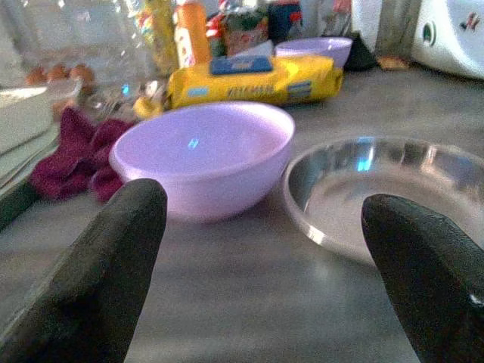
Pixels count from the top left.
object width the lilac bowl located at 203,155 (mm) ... 118
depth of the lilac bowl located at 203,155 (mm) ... 284
